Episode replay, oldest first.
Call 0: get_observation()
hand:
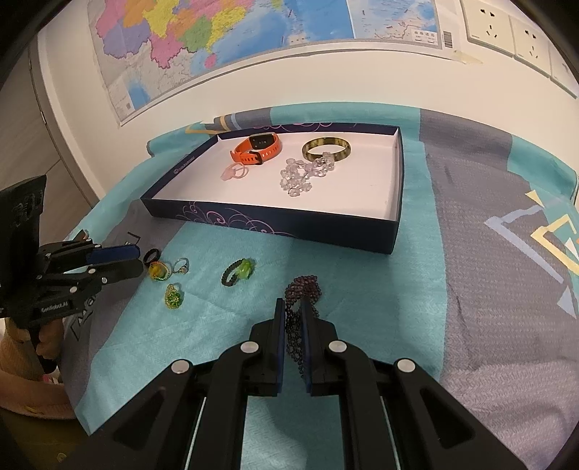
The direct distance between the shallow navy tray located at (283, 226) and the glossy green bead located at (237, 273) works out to 5.0 cm.
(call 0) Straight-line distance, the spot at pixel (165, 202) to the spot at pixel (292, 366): 21.2 cm.
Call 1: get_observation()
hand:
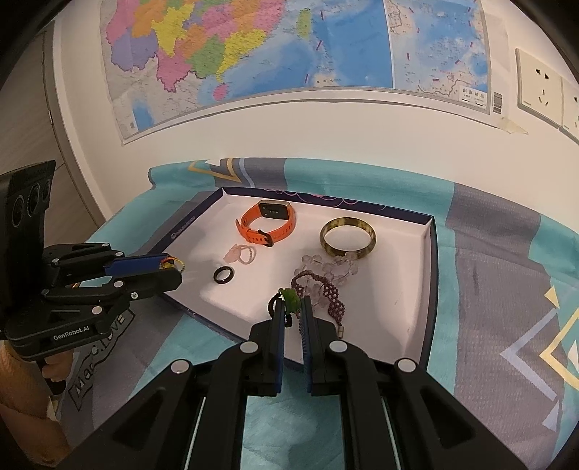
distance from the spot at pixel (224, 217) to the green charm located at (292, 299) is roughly 22.9 cm
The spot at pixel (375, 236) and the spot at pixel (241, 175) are 26.9 cm apart.
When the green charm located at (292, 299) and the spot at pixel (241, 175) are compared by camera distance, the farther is the spot at pixel (241, 175).
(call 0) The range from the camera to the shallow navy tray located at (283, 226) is 17.2 cm.
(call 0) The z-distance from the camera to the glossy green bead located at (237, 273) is 15.5 cm.
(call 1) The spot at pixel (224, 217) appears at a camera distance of 31.2 cm.
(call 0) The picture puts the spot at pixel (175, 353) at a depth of 13.0 cm.
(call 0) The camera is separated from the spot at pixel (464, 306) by 10.8 cm.
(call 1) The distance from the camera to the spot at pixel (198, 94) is 31.8 cm.
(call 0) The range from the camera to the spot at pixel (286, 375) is 11.1 cm.
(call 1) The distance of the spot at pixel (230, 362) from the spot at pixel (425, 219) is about 23.4 cm.
